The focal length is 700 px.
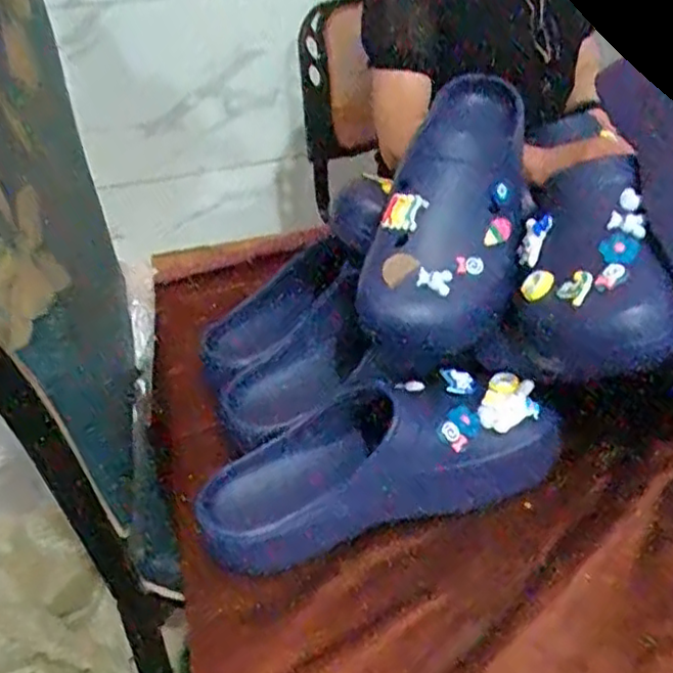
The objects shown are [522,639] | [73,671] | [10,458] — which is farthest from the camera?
[10,458]

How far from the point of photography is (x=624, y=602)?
1.517 ft

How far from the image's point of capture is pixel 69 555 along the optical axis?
1.077 m

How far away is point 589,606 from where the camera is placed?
1.519ft

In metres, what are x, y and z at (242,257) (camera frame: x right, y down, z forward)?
(-0.118, -0.100, 0.883)

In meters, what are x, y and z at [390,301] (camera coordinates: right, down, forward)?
(0.043, -0.028, 0.567)

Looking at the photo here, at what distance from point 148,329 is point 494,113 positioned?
444 mm

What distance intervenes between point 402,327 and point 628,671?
0.935 ft

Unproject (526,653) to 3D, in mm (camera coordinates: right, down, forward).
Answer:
(118, 198, 439)

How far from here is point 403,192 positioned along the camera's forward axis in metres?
0.562

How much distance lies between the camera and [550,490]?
0.545 m

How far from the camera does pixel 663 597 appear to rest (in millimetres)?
465

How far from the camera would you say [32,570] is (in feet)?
3.463

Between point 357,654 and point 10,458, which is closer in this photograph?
point 357,654

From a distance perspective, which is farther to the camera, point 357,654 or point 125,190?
point 125,190

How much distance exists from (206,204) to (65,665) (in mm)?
1453

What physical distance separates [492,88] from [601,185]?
0.162 meters

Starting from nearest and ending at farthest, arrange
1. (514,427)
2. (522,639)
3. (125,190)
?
(522,639) < (514,427) < (125,190)

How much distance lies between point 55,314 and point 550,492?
0.442 m

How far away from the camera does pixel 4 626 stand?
0.948 m

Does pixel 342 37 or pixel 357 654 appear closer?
pixel 357 654

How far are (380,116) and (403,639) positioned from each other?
73.3 centimetres

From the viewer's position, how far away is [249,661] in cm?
88.7
